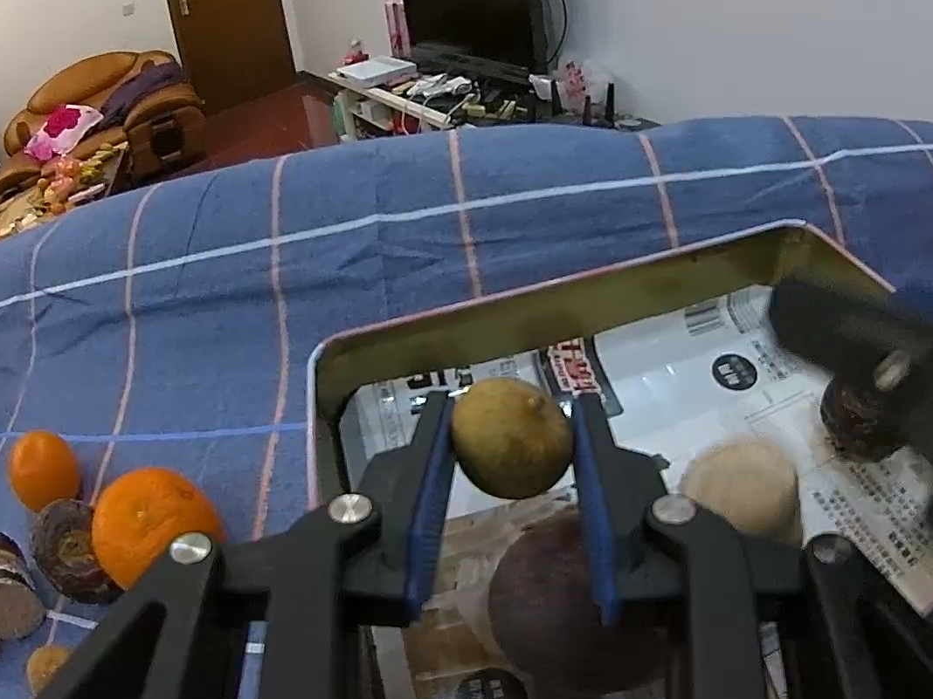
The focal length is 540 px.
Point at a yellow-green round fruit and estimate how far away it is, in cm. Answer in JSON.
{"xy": [510, 435], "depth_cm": 10.2}
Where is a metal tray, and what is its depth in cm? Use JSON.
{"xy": [528, 301], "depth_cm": 18.7}
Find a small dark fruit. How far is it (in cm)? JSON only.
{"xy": [854, 421], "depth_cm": 14.5}
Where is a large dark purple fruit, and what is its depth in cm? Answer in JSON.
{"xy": [570, 612], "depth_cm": 9.2}
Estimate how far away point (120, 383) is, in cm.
21.0
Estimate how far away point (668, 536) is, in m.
0.07
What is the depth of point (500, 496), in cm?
10.6
